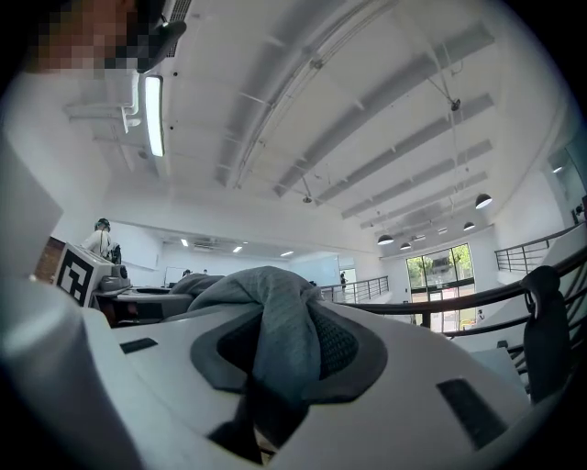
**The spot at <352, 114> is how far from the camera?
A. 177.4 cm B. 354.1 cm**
A

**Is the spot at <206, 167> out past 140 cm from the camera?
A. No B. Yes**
B

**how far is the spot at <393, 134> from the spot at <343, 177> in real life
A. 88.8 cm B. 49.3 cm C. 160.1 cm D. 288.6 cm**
C

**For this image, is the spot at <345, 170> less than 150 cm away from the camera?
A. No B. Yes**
A

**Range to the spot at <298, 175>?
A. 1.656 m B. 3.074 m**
B

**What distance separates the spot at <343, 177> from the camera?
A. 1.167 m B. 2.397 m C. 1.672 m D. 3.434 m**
D

